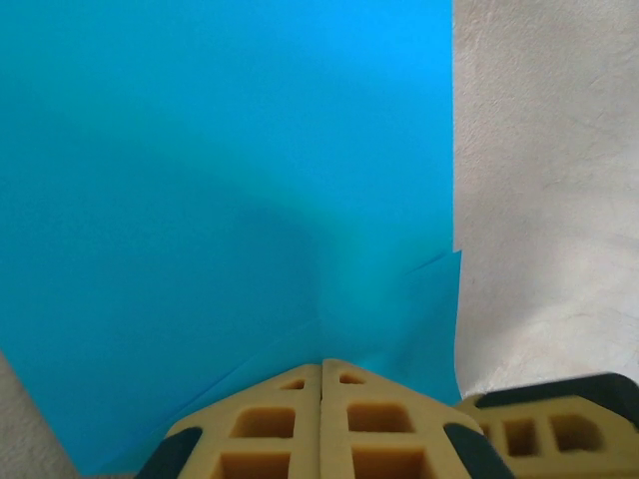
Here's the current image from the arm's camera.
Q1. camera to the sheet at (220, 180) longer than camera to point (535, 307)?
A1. No

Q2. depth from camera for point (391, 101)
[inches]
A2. 3.4

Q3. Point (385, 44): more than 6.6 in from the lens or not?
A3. No

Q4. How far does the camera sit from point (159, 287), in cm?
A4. 6.6

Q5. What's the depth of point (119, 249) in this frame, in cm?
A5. 6.1

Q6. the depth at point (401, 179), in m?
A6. 0.094

